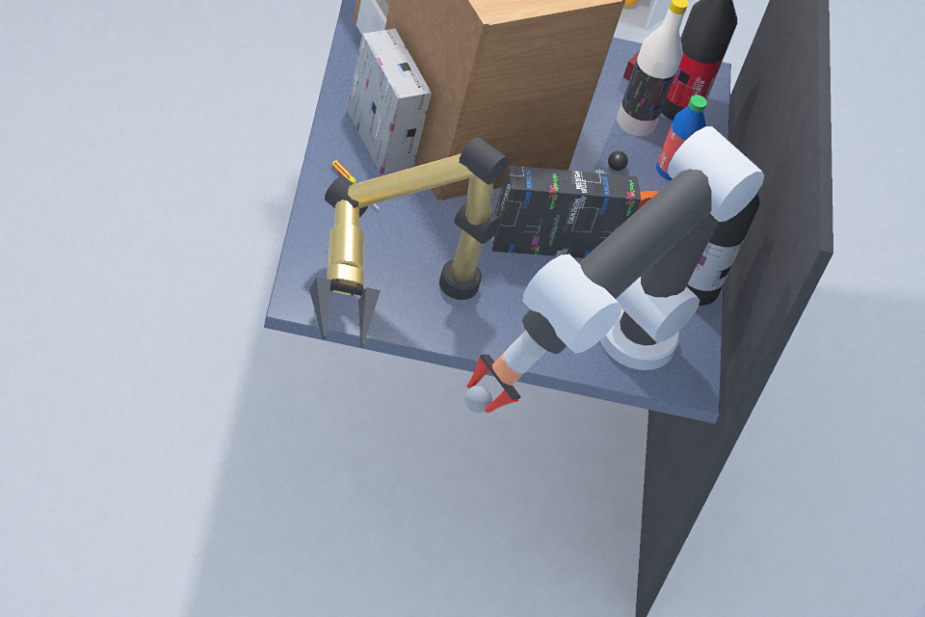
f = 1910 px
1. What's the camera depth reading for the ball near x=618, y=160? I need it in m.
about 3.48 m
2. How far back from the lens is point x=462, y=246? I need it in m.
about 3.16 m
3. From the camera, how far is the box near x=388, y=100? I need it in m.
about 3.28 m
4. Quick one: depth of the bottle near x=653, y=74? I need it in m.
about 3.46 m
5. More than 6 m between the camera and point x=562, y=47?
no
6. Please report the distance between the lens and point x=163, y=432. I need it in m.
about 3.73 m
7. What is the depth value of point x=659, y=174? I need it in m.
about 3.52 m
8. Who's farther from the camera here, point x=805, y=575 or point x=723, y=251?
point x=805, y=575
